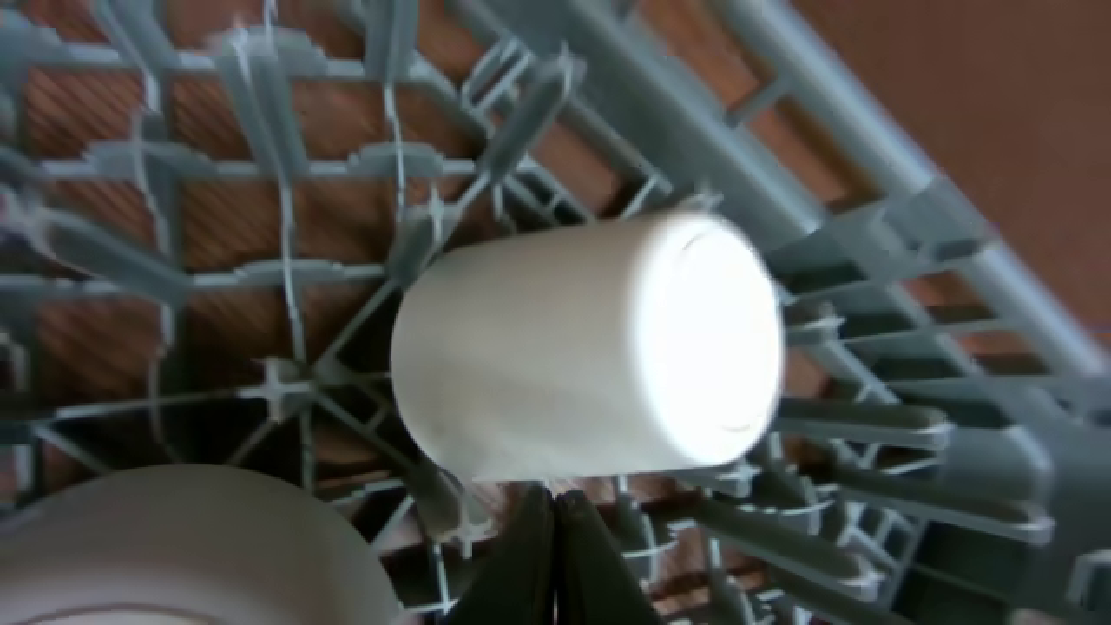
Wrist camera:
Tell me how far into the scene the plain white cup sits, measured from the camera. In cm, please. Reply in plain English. Seen from the camera, the plain white cup lies at a depth of 12.2 centimetres.
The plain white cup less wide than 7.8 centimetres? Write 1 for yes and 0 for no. 1
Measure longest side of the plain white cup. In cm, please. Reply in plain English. The real-world length of the plain white cup comes to approximately 10.3 centimetres.
